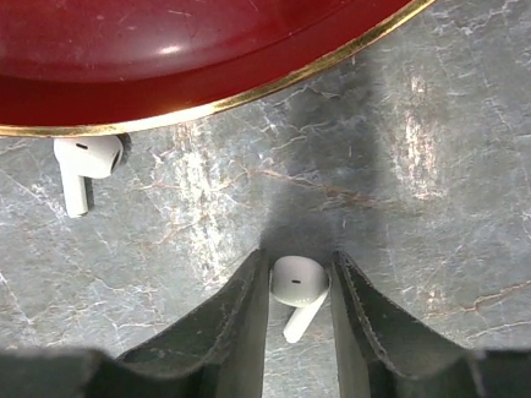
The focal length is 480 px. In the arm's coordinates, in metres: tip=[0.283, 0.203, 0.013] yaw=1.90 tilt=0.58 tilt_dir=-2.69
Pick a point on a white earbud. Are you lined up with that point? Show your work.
White earbud: at (299, 279)
Spot straight below the gripper: (299, 262)
Error right in the picture ≈ 0.000 m
Error up in the picture ≈ -0.004 m
Picture right, in the arm's axes = (cos(yaw), sin(yaw)) = (cos(1.90), sin(1.90)) = (-0.323, 0.946)
Picture up, in the arm's axes = (-sin(yaw), cos(yaw)) = (-0.946, -0.323)
Move = error right * picture right + error up * picture up = 0.000 * (-0.323, 0.946) + (-0.004) * (-0.946, -0.323) = (0.004, 0.001) m
New position = tip + move = (0.283, 0.203) + (0.004, 0.001) = (0.287, 0.204) m
Length of the move = sqrt(0.004^2 + 0.001^2) = 0.004 m
Lined up (within 0.02 m)? 0.004 < 0.02, so yes
